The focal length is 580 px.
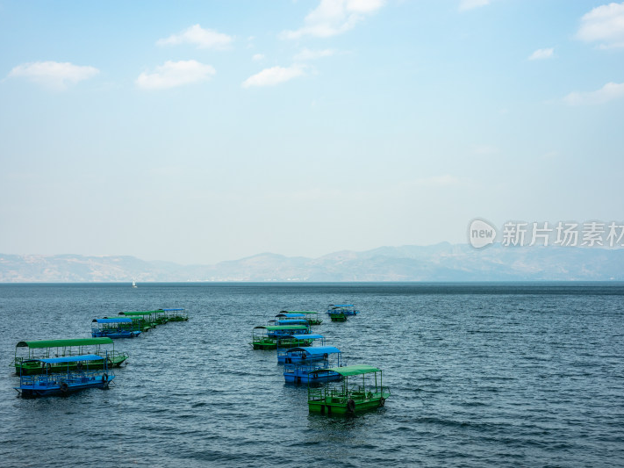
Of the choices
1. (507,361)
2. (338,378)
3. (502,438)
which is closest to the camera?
(502,438)

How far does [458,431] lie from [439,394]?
1264cm

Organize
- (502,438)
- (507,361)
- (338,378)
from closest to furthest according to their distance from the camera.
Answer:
1. (502,438)
2. (338,378)
3. (507,361)

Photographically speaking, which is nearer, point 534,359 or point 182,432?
point 182,432

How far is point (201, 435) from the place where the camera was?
44137 mm

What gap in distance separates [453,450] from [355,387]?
63.0 ft

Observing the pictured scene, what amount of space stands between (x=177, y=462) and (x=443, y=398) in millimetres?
27552

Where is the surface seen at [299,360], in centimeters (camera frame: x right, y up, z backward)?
(-152, -1564, -7206)

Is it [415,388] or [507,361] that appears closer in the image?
[415,388]

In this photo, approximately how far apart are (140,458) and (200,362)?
134 feet

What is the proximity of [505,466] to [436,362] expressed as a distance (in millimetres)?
40722

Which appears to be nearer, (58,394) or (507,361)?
(58,394)

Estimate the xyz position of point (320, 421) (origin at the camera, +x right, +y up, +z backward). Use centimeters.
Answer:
(71, -1519, -4737)

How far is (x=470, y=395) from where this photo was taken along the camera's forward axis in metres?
56.6

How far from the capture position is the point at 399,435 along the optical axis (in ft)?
144

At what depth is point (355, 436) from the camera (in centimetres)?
4314

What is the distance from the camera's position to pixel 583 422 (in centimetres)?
4610

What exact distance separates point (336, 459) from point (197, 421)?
47.8 feet

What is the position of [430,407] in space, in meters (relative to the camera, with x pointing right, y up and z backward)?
(10.54, -15.48, -51.88)

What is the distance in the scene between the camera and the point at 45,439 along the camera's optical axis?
143 feet

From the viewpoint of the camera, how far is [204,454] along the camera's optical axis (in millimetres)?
39947

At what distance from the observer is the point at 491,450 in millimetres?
39872

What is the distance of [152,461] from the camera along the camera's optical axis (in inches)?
1514
